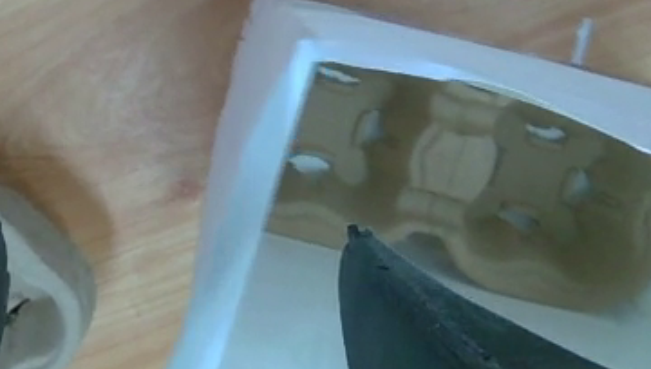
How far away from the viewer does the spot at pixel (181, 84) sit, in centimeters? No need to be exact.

39 centimeters

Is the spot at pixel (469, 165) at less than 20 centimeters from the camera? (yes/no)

no

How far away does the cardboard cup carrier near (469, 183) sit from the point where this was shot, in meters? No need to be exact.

0.38 meters

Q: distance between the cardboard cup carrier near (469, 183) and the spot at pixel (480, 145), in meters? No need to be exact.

0.02 meters

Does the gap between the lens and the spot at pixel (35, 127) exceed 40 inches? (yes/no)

no

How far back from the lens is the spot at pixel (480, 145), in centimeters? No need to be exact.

38 centimeters

